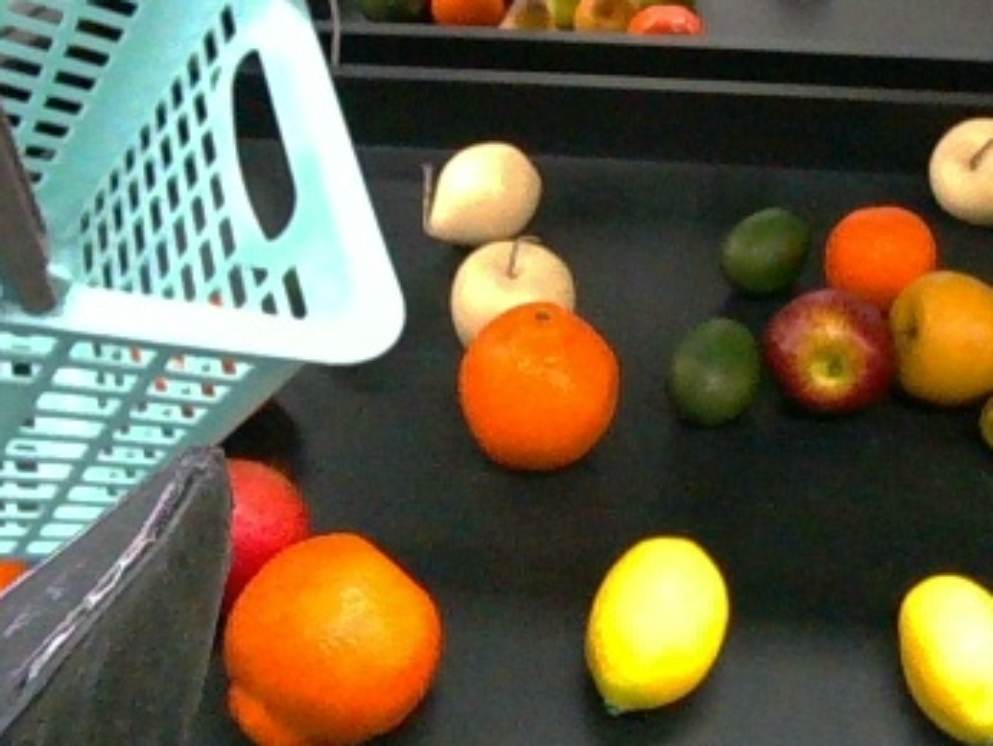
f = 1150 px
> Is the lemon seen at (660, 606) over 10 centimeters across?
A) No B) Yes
A) No
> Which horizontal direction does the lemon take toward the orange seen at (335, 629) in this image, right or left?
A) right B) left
B) left
